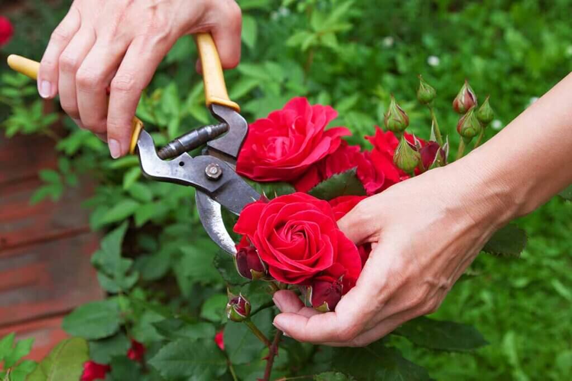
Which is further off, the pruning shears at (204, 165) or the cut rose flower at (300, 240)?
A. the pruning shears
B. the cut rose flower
A. the pruning shears
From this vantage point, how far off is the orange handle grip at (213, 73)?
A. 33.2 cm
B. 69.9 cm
B. 69.9 cm
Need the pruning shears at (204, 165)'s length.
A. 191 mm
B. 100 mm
A. 191 mm
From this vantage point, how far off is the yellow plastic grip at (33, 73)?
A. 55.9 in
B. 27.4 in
B. 27.4 in
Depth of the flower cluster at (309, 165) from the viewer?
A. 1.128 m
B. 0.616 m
B. 0.616 m
